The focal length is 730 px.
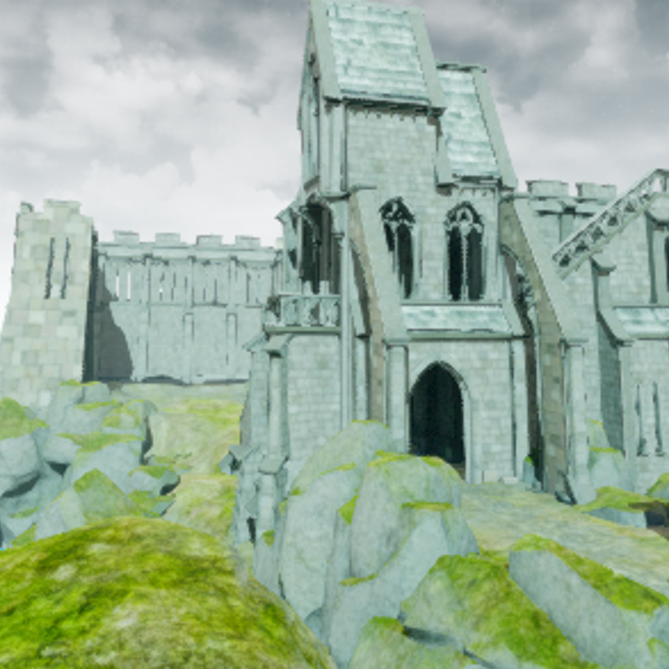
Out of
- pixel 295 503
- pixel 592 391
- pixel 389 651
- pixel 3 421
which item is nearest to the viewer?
pixel 389 651

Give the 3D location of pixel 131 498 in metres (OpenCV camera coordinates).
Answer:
(-8.81, 6.80, 33.79)

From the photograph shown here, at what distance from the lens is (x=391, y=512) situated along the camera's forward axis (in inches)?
804

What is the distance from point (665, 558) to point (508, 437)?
1025 cm

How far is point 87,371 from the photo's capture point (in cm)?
5423

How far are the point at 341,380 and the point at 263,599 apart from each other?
27.4m

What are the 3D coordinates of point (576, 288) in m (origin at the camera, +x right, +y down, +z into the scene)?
(11.13, -2.25, 33.78)

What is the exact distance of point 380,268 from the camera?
26903 millimetres

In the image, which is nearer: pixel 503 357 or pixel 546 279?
pixel 546 279

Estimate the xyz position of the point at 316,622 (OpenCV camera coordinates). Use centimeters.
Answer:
(-54, 823, 2379)

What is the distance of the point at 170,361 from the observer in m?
63.6

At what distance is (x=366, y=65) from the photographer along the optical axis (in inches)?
1202

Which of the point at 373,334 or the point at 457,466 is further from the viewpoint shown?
the point at 457,466

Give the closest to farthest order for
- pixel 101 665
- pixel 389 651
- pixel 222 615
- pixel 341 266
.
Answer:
pixel 101 665 → pixel 222 615 → pixel 389 651 → pixel 341 266

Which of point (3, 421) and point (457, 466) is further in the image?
point (3, 421)

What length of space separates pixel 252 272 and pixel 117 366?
1371 cm

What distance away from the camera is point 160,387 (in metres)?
61.3

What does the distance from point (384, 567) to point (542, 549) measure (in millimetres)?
4485

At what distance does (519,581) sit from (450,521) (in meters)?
2.89

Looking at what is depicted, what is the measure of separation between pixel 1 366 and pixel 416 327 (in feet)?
99.8

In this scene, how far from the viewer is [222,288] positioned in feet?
213

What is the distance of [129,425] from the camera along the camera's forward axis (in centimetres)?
4651

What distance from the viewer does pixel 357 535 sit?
21169mm
